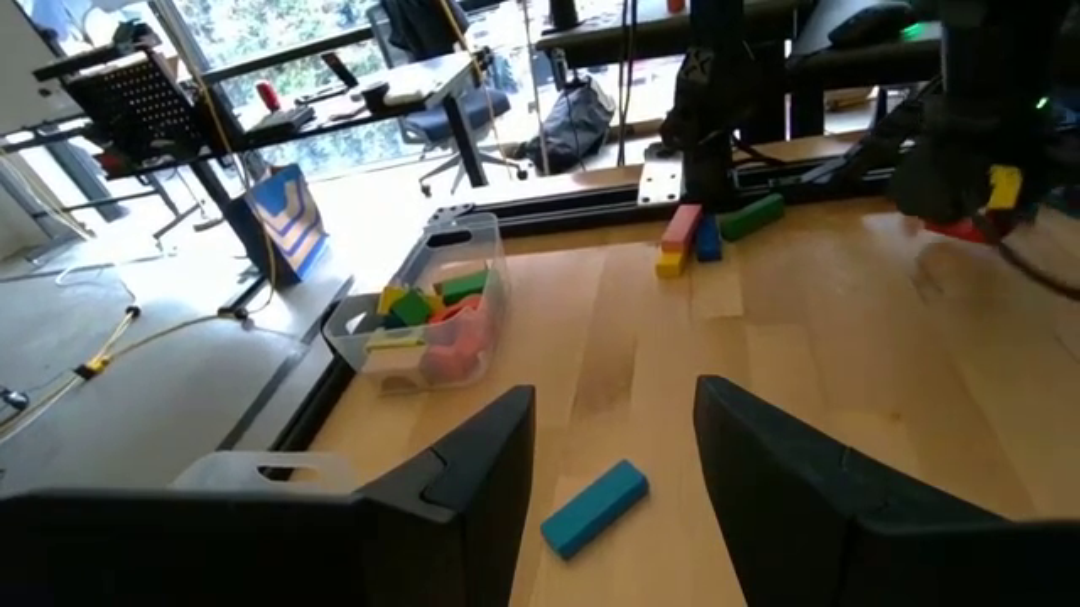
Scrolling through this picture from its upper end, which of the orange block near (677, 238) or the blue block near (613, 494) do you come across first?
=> the orange block
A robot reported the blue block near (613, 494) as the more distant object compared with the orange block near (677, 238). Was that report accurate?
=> no
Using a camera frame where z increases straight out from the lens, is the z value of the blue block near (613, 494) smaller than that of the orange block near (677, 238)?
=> yes
